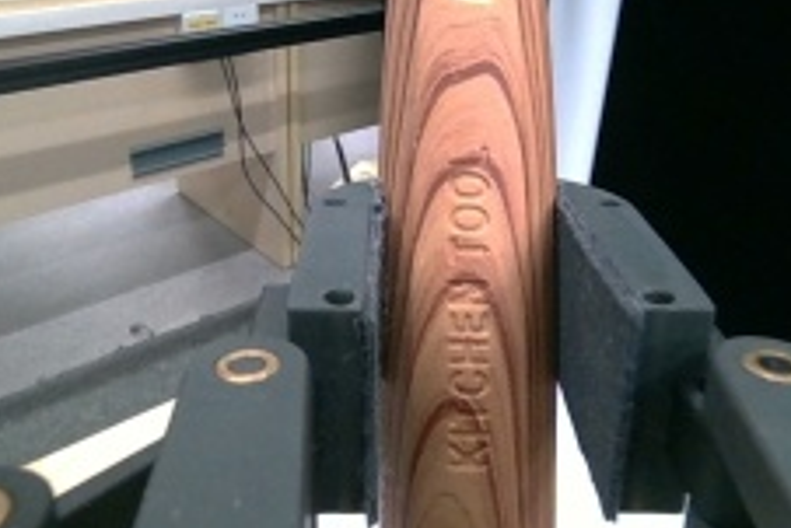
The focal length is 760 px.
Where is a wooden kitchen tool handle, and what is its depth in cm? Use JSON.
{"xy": [463, 110], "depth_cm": 9.6}
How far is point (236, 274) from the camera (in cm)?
187.4
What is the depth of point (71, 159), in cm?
145.7
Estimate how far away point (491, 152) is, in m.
0.10
